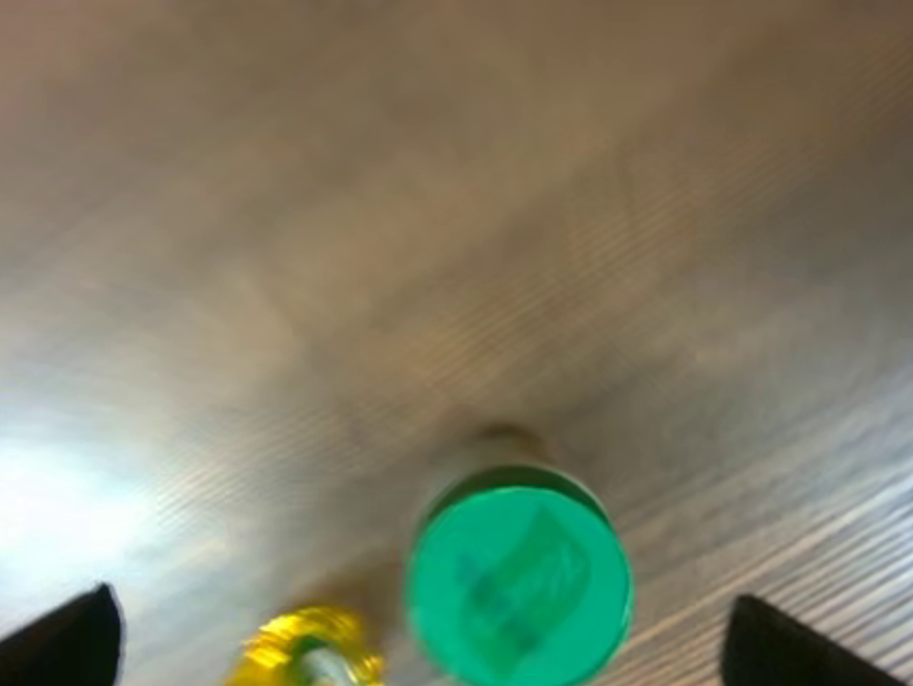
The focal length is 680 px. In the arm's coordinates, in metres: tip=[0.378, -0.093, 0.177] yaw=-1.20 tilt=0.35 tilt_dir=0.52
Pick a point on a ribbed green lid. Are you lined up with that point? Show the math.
Ribbed green lid: at (518, 567)
Where the gripper would land: (448, 424)
Error right in the picture ~ 0.022 m
Error up in the picture ~ -0.029 m
Picture right, in the arm's axes = (cos(yaw), sin(yaw)) = (cos(-1.20), sin(-1.20)) = (0.362, -0.932)
Picture up, in the arm's axes = (-sin(yaw), cos(yaw)) = (0.932, 0.362)
Move = error right * picture right + error up * picture up = 0.022 * (0.362, -0.932) + (-0.029) * (0.932, 0.362) = (-0.019, -0.031) m
Target = tip + move = (0.378, -0.093) + (-0.019, -0.031) = (0.359, -0.124) m
Distance to move = sqrt((-0.019)**2 + (-0.031)**2) = 0.036 m
Lined up (within 0.02 m)? 0.036 >= 0.02, so no
